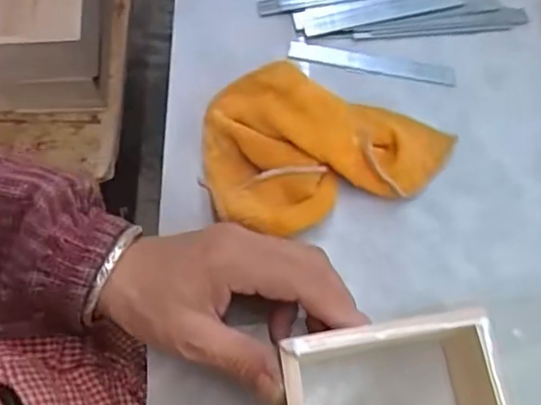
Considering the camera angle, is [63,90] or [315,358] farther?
[63,90]

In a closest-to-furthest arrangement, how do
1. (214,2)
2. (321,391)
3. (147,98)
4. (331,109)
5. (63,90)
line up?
(321,391), (331,109), (214,2), (63,90), (147,98)

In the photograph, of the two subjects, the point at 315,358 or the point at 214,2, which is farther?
the point at 214,2

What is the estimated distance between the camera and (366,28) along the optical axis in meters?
0.405

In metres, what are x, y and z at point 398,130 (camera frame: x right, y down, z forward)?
(0.082, -0.046, 0.363)

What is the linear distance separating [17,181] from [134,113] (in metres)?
0.950

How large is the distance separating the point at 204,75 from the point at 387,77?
0.128 metres

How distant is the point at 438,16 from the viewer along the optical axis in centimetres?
40.6

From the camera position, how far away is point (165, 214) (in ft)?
1.197

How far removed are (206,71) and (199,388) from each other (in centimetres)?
21.6

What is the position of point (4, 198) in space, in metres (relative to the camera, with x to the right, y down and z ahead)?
(-0.123, -0.002, 0.267)

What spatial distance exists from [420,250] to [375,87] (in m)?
0.118

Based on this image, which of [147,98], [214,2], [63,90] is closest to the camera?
[214,2]

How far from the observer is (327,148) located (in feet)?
1.130

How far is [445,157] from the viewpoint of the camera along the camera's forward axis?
14.46 inches

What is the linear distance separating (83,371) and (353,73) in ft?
0.849

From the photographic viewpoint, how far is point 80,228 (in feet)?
0.956

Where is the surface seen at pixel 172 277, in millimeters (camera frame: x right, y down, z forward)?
(-47, 36, 277)

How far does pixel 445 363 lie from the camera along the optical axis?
315 mm

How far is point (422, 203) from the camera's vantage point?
35.7cm

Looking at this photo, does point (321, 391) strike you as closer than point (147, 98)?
Yes

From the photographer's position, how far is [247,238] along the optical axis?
0.290m

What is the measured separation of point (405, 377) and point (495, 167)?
0.151 metres
